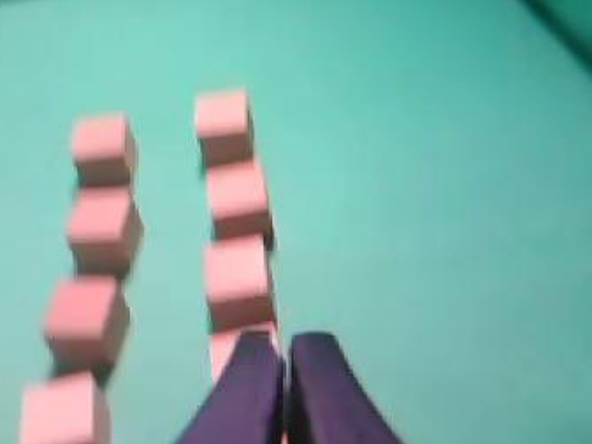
depth of the desk at (459,202): 47 centimetres
the point at (527,383) distance to camera: 39 centimetres
distance camera to the cubes at (86,318): 41 centimetres
farther item, the point at (327,257) vs the point at (7,127): the point at (7,127)
foreground pick, the point at (252,374) vs the point at (18,309): the point at (252,374)
the desk at (459,202) / the point at (527,383) distance: 12 centimetres
the point at (327,257) to the cubes at (86,318) straight line: 13 centimetres
